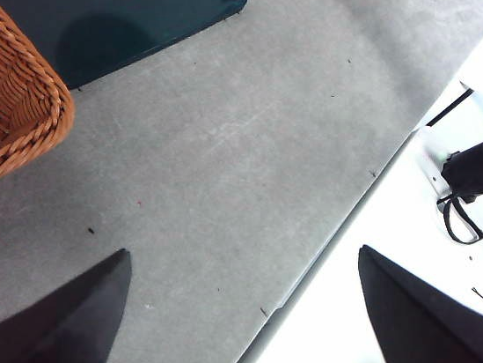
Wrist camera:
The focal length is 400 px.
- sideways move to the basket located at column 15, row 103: left: 166 mm
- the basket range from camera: 287 mm
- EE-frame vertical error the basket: up: 9 mm
